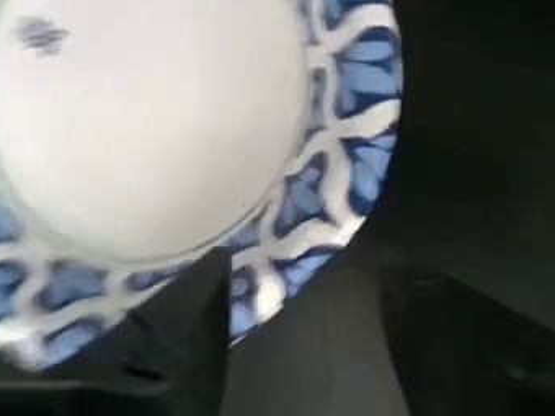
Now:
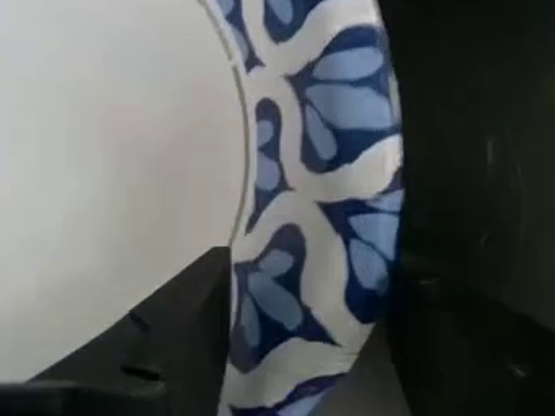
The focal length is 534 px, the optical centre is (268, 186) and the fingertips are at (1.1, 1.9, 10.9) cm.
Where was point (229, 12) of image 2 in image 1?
[301, 5]
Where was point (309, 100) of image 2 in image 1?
[343, 71]
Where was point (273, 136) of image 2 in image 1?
[321, 92]
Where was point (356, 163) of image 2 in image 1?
[365, 115]
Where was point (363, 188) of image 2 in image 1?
[367, 130]
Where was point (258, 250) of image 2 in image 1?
[300, 168]
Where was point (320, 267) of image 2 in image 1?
[334, 177]
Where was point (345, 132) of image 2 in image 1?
[361, 94]
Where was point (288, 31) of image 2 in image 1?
[335, 24]
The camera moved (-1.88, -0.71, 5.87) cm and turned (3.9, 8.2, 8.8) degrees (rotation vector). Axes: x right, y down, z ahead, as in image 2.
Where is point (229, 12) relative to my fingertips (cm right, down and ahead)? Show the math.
Match in image 1: (301, 5)
Lens distortion: small
With the camera's turn undone = (301, 5) rotated by (-3.9, -8.2, -8.8) degrees = (200, 47)
Disparity in y = 47 − 12 = 35 px
Pixels from centre = 47 − 186 = -139 px
Depth = (focal length × move down − pixels from centre × move ahead) ÷ disparity = (534 × (-0.71) − (-139) × 5.87) ÷ 35 = (-379.14 − (-815.93)) ÷ 35 = 436.79 ÷ 35 = 12.5 cm
Right of the camera = (x − centre x) × depth ÷ focal length = (229 − 268) × 12.5 ÷ 534 = -0.9 cm
Down from the camera = (y − centre y) × depth ÷ focal length = (12 − 186) × 12.5 ÷ 534 = -4.1 cm
From the fingertips = (right, down, depth) − fingertips = (-0.9, -4.1, 12.5) − (1.1, 1.9, 10.9) = (-2.0, -6.0, 1.6) cm
Would the fingertips close on that exact spot? no
